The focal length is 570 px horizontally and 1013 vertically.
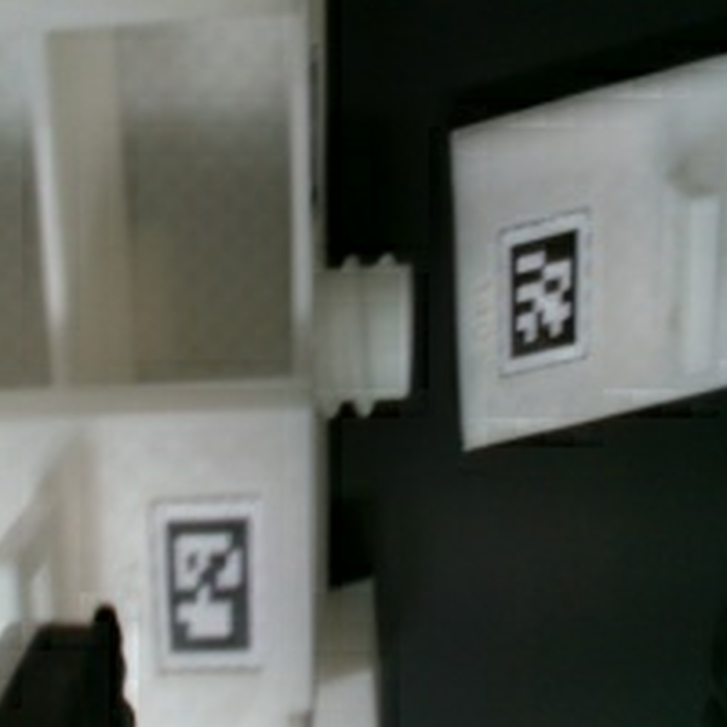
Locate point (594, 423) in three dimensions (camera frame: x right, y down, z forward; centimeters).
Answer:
(7.7, 1.1, 19.1)

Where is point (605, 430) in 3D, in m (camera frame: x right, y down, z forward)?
(0.081, 0.013, 0.192)

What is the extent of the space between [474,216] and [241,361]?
8.0cm

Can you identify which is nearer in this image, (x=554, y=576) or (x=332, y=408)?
(x=332, y=408)

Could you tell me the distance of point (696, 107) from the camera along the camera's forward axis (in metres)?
0.16

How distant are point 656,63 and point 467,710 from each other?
139mm

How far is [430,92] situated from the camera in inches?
6.84

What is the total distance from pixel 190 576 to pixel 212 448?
1.9 cm

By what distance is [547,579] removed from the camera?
203 mm

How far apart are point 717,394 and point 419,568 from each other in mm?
105

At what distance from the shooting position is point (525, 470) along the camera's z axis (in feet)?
0.64

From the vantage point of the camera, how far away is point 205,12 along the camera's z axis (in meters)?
0.12

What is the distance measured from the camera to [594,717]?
21.3cm

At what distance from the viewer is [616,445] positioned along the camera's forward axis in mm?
193

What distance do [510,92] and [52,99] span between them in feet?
0.41

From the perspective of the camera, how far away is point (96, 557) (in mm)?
138

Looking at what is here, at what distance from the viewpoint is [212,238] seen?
0.18 m

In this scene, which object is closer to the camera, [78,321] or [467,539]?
[78,321]

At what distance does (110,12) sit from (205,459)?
58mm

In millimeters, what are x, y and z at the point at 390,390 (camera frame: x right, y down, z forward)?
(7, 4, 152)

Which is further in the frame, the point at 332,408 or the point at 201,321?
the point at 201,321
